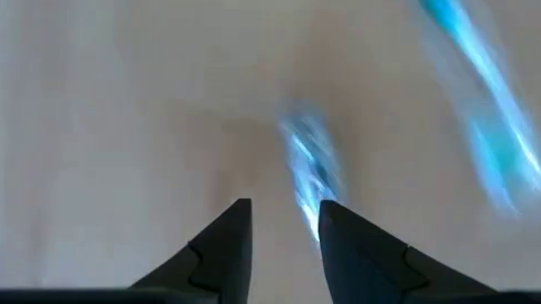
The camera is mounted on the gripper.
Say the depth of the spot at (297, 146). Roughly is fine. approximately 16 cm
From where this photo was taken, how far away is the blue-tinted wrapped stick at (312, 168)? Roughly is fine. approximately 16 cm
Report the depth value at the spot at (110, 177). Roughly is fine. approximately 16 cm
